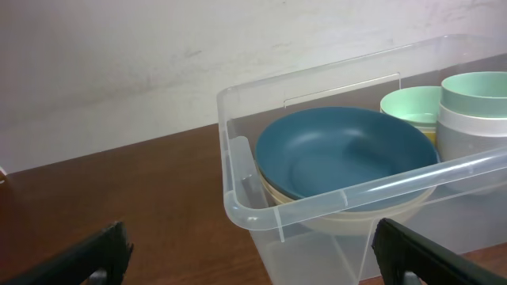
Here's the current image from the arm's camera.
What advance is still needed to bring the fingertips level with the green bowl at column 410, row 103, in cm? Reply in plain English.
The green bowl at column 410, row 103 lies ahead of the gripper tips, along the gripper axis, by 32.9 cm.

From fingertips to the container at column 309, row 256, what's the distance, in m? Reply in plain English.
Measured from the fingertips, the container at column 309, row 256 is 0.140 m away.

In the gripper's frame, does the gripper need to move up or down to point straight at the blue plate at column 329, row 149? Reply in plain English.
For pointing at the blue plate at column 329, row 149, the required vertical shift in the gripper's frame is down.

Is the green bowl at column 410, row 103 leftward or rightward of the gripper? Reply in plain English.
For alignment with the green bowl at column 410, row 103, the direction of travel is right.

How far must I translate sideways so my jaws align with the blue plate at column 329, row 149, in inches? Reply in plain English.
For the fingers to line up with the blue plate at column 329, row 149, the hand should shift 4.3 in right.

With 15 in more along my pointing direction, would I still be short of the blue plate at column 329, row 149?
No

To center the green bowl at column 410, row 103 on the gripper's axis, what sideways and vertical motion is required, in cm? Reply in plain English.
The alignment correction needed for the green bowl at column 410, row 103 in the gripper's frame is 25.2 cm right and 5.2 cm down.

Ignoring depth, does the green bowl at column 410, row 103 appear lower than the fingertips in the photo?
No.

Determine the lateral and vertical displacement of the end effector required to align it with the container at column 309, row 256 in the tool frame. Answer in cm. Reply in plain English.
The in-plane displacement from the gripper axis to the container at column 309, row 256 amounts to 4.6 cm right and 10.6 cm down.

